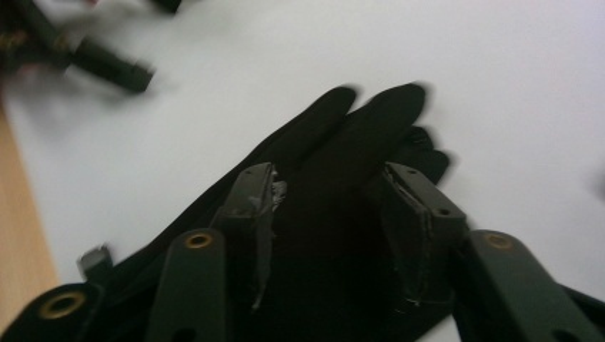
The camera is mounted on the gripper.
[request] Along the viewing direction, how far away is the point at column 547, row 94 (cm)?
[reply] 18.4
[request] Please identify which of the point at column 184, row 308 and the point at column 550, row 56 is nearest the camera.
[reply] point at column 184, row 308
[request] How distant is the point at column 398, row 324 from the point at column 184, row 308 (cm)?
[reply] 9.3
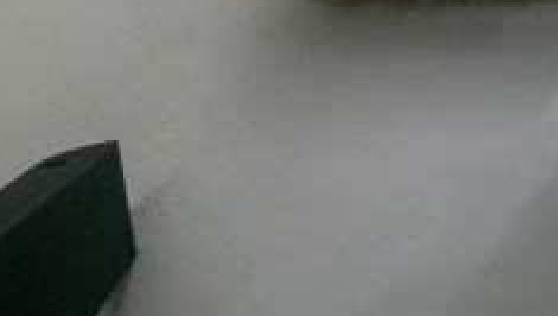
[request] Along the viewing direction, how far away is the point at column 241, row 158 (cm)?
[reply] 10.8
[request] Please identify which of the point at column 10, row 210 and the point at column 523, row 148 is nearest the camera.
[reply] point at column 10, row 210
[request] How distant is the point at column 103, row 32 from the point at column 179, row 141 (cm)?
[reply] 3.5
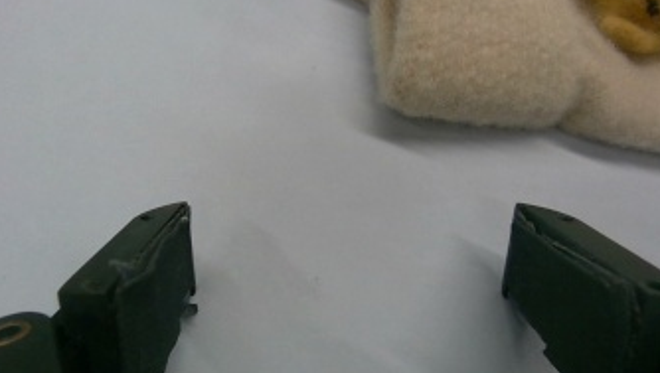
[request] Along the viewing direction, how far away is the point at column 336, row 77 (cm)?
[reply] 14.9
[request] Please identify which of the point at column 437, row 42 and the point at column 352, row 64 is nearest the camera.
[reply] point at column 437, row 42
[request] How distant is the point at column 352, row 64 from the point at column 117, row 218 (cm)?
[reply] 9.1
